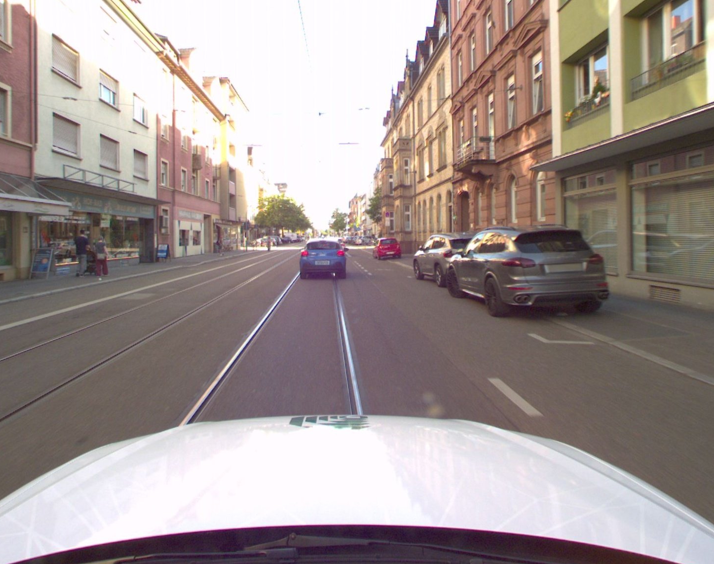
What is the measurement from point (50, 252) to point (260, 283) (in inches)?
326

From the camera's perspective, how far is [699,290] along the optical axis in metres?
9.48

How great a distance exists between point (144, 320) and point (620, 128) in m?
11.2

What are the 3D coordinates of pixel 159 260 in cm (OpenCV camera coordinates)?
(-1284, -140, 3000)

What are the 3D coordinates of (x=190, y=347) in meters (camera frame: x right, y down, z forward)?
(-2.35, 0.88, 6.63)

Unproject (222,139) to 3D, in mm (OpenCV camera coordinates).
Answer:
(-13903, -14383, 46832)

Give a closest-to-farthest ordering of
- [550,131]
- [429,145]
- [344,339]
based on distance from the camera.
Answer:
[344,339] → [550,131] → [429,145]

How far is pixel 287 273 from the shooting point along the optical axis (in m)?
19.8

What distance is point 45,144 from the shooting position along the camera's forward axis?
17.4 metres

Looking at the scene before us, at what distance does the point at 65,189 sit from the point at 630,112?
19919 mm

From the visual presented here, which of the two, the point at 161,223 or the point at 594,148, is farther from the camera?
the point at 161,223

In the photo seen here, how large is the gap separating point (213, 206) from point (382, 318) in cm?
3877

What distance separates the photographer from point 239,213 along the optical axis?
53601 mm

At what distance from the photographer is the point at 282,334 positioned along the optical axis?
7.52 meters

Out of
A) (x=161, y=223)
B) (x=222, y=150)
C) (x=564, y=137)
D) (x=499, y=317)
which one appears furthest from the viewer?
(x=222, y=150)

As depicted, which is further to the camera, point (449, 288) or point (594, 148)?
point (449, 288)

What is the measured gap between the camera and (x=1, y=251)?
16403 mm

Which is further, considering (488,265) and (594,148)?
(594,148)

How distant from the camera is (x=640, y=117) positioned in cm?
1062

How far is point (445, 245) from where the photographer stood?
14506mm

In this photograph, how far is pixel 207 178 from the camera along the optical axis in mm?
42027

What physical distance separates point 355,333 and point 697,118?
22.0 feet

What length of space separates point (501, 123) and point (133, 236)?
22.8 metres
